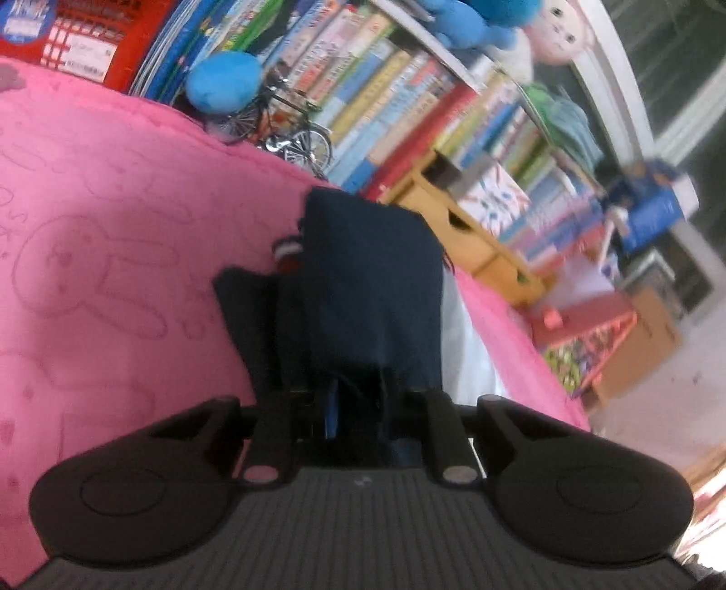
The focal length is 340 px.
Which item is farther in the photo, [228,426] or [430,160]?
[430,160]

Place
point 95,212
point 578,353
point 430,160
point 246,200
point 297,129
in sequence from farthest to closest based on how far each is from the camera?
point 578,353
point 430,160
point 297,129
point 246,200
point 95,212

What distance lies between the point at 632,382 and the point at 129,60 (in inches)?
40.56

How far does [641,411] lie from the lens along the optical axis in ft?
1.923

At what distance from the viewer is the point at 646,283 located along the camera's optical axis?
634 mm

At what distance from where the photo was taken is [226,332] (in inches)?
7.38

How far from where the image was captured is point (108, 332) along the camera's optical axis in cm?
13.2

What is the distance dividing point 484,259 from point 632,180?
0.556m

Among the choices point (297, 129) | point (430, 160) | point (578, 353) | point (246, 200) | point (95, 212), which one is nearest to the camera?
point (95, 212)

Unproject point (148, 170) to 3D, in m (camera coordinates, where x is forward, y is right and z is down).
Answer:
(0.217, -0.169, -0.099)

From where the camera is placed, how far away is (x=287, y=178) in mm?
363

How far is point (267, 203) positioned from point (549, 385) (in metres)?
0.583

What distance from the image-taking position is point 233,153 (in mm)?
315

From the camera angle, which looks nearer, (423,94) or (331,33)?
(331,33)

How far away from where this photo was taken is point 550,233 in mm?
636

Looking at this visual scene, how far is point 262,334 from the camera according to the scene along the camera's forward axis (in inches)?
7.39

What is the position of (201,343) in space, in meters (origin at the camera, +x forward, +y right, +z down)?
(0.170, -0.088, 0.026)

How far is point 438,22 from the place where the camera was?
0.310 metres

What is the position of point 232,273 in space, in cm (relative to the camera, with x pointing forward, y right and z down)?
(20.4, -8.2, -1.4)

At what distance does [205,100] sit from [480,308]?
494 mm

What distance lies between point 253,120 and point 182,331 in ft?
0.875

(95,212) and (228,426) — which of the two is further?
(95,212)

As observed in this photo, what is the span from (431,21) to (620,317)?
1.989 ft
